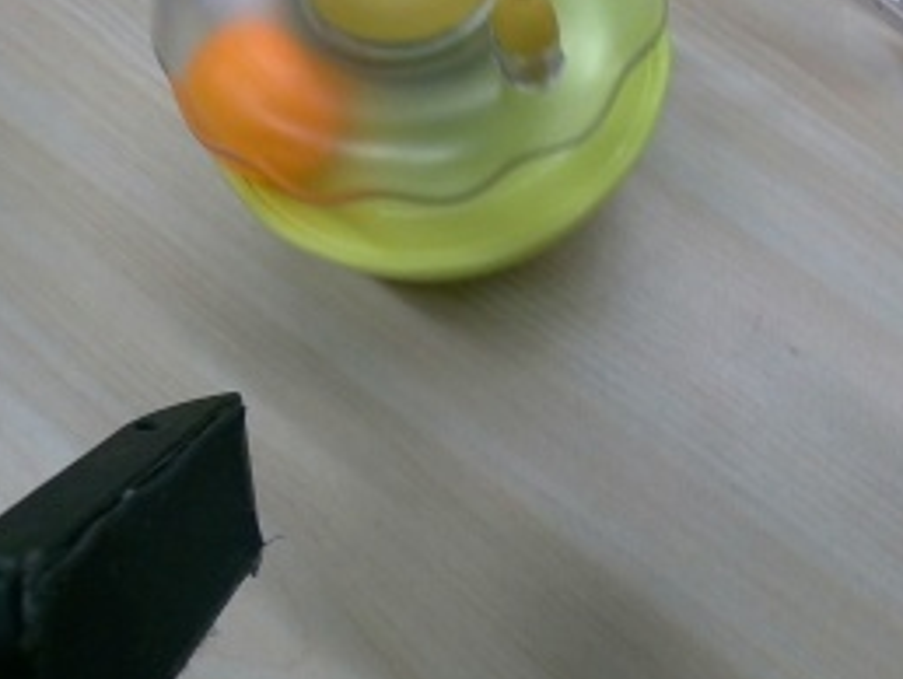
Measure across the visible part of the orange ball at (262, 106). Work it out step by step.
Actual size ≈ 2.2 cm
Opposite edges: (222, 156), (306, 53)
Apparent size = √((306 − 222)² + (156 − 53)²) = 133 px
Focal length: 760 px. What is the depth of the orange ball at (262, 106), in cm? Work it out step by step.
Distance from the camera = focal length × actual size / apparent size = 760 × 2.2 / 133 = 12.6 cm
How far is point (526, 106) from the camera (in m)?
0.130
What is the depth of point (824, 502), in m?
0.159
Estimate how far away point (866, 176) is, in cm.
18.2
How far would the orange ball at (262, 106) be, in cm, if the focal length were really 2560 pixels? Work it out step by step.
Distance from the camera = focal length × actual size / apparent size = 2560 × 2.2 / 133 = 42.3 cm
